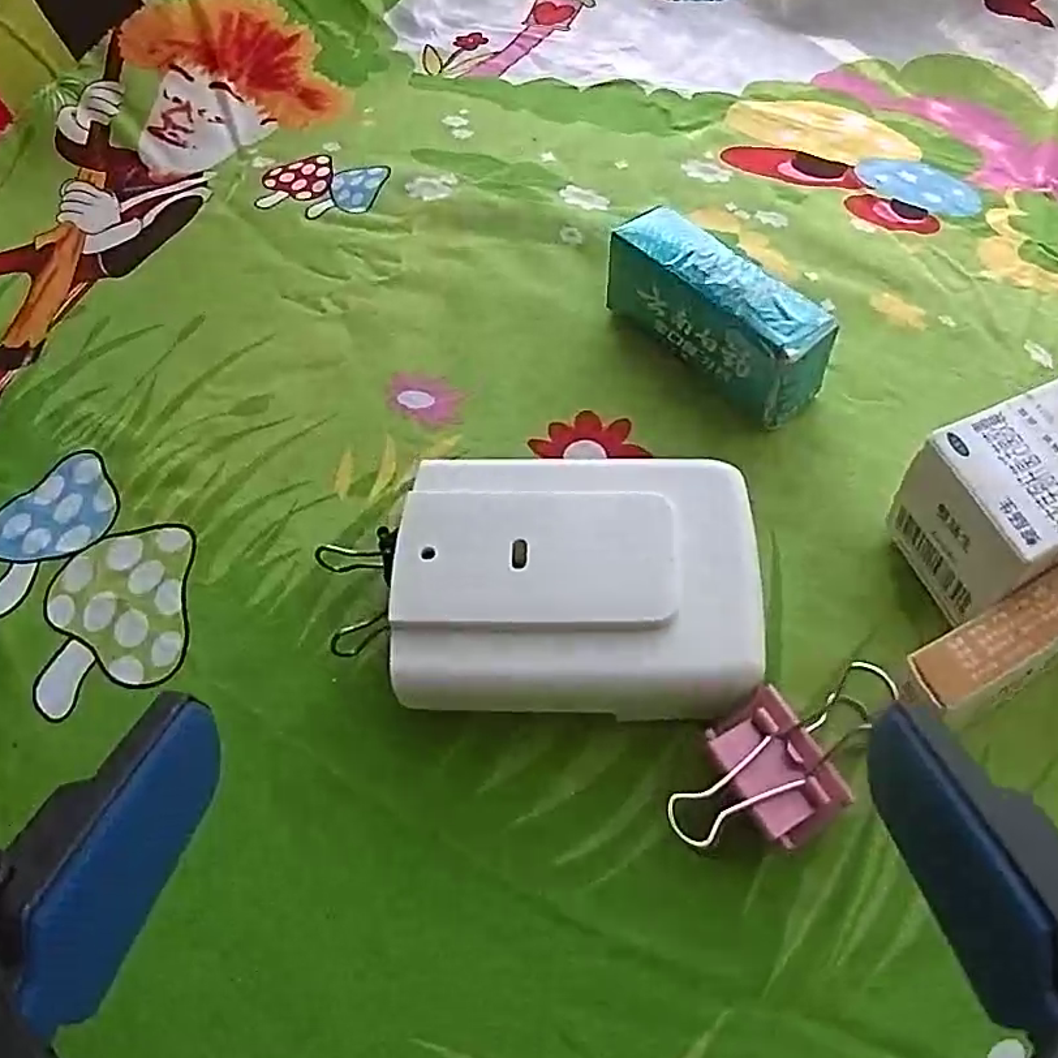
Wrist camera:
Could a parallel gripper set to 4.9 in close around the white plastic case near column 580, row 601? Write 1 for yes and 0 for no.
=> 1
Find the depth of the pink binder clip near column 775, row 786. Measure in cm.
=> 14.9 cm
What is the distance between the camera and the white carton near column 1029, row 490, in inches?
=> 6.3 in
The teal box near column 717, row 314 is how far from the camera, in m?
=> 0.216 m
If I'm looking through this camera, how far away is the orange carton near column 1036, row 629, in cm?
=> 15.0 cm
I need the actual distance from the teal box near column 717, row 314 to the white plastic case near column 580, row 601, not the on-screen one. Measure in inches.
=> 3.7 in
